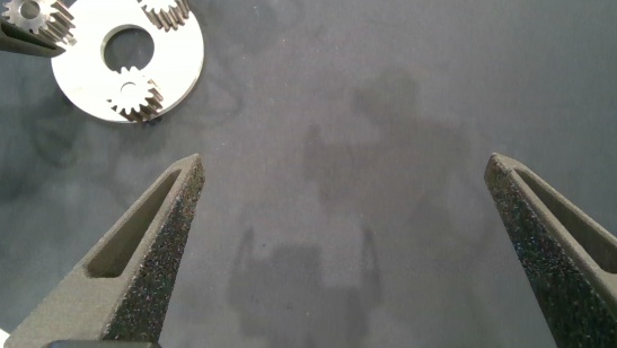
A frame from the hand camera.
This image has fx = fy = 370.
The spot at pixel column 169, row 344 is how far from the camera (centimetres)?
Looks like 30.7cm.

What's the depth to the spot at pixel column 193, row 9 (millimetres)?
Looks like 359mm.

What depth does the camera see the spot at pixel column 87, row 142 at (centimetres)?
Its depth is about 33.3cm.

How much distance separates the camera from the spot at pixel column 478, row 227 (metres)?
I'd say 0.331m.

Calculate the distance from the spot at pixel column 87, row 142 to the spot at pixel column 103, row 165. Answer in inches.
Roughly 1.0in.

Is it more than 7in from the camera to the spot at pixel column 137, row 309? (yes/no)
No.

